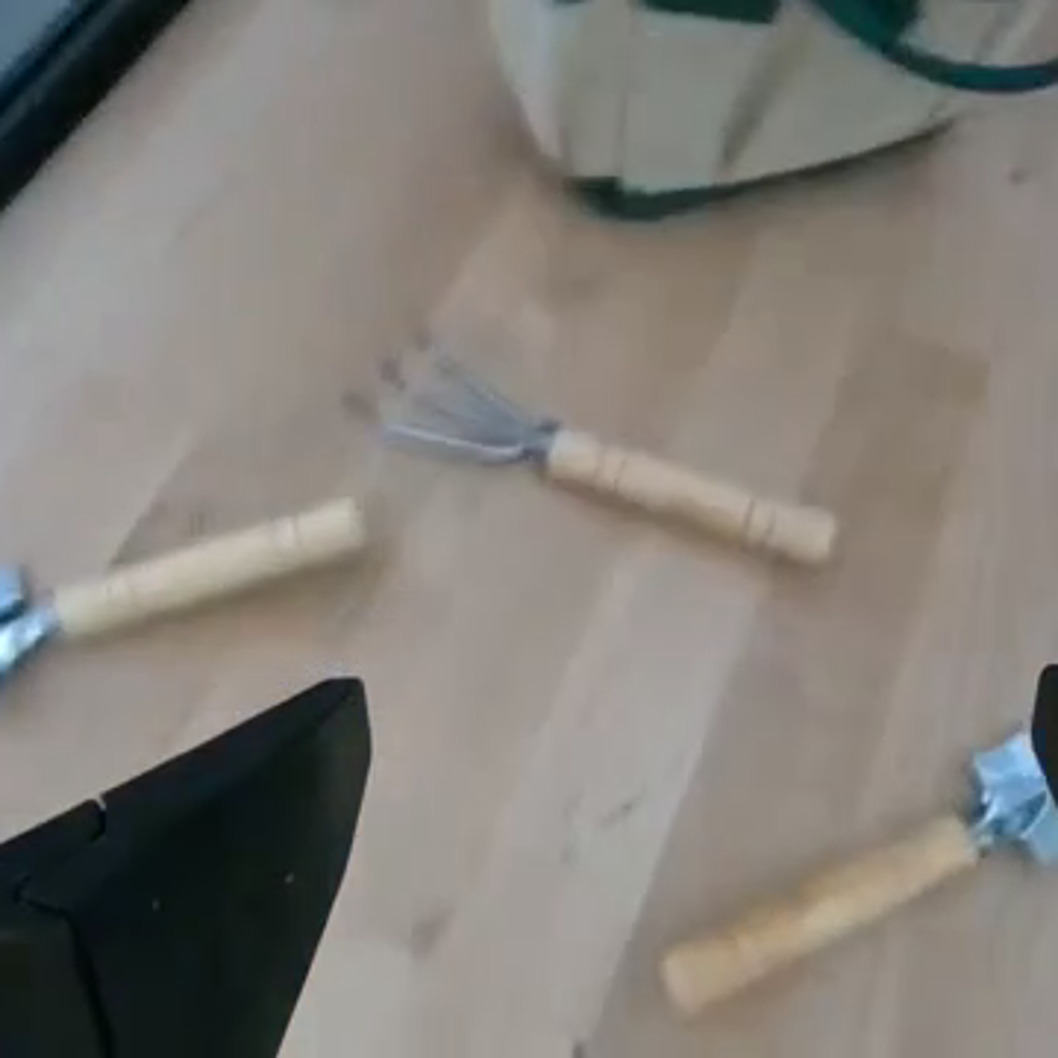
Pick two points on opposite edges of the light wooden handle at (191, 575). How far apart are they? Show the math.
True size ≈ 9.2 cm
Endpoints: (55, 620), (360, 521)
Size in pixels = √((360 − 55)² + (620 − 521)²) = 321 px
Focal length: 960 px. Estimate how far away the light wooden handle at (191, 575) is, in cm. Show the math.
Distance = focal length × true size / size in pixels = 960 × 9.2 / 321 = 27.5 cm
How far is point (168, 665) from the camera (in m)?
0.277
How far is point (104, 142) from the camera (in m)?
0.350
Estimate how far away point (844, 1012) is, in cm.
25.2
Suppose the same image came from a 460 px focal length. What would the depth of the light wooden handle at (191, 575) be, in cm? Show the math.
Distance = focal length × true size / size in pixels = 460 × 9.2 / 321 = 13.2 cm
